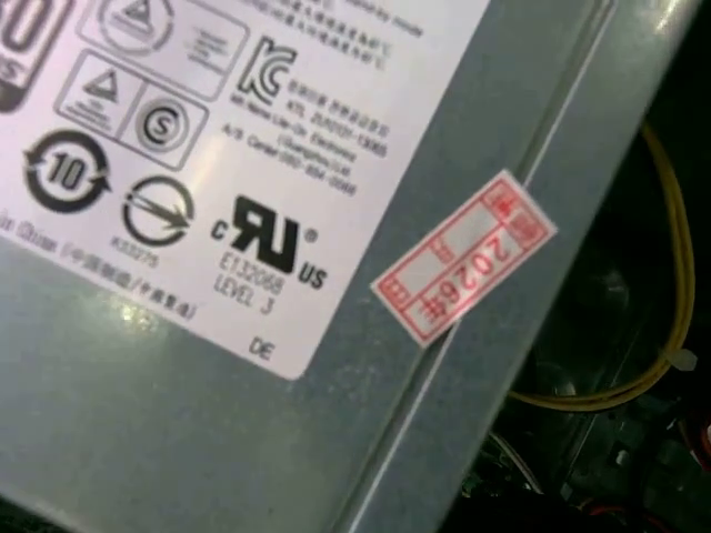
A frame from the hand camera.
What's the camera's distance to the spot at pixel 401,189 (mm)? Approx. 37 mm.
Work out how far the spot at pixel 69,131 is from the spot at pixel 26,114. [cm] Approx. 0.4 cm.
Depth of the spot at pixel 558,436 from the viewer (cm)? Approx. 18.9 cm.
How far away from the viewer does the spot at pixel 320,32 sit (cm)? Approx. 3.7 cm.
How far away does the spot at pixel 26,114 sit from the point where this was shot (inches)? Approx. 1.4 in.
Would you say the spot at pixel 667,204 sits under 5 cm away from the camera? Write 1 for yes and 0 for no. 0
